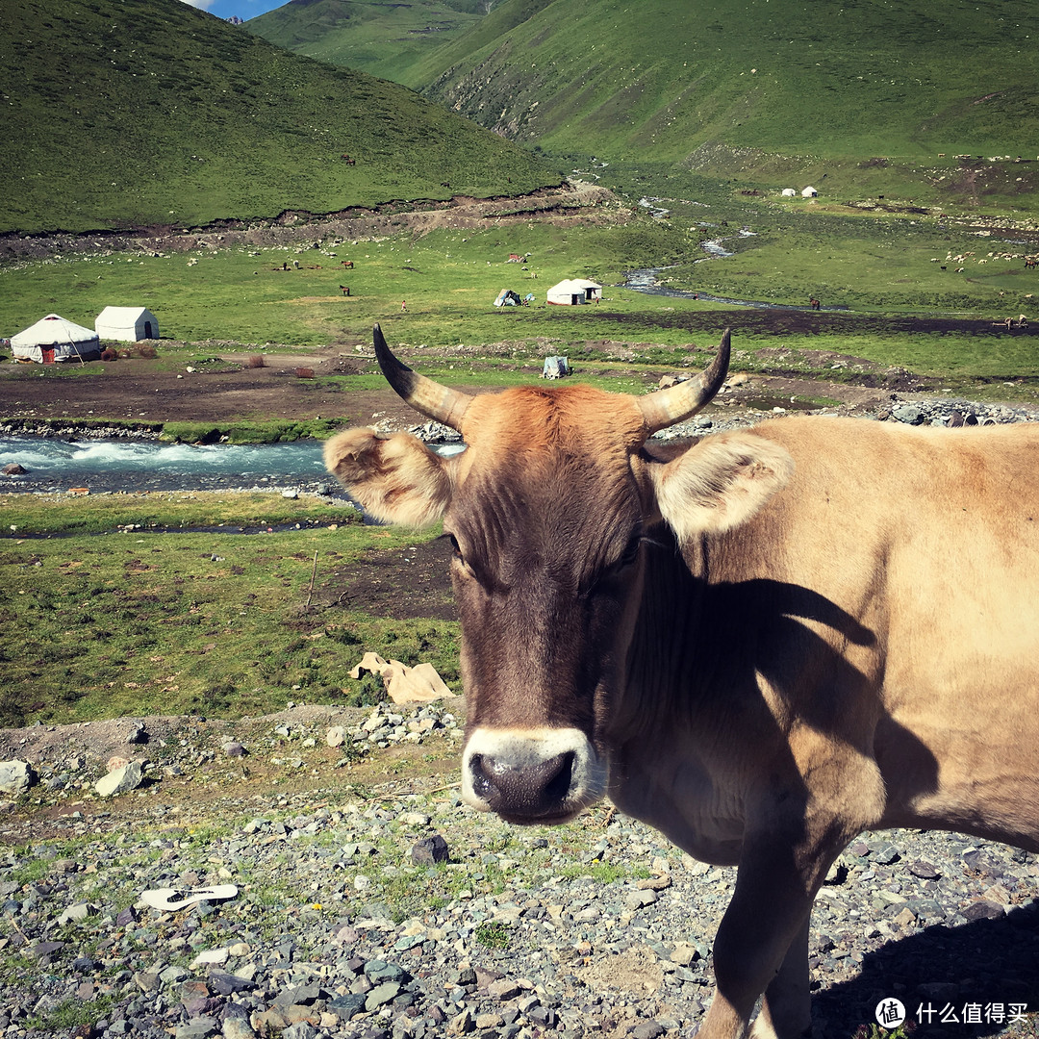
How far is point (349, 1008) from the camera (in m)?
5.57
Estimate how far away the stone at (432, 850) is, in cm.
759.8
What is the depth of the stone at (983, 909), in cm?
636.3
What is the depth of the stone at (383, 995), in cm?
562.9
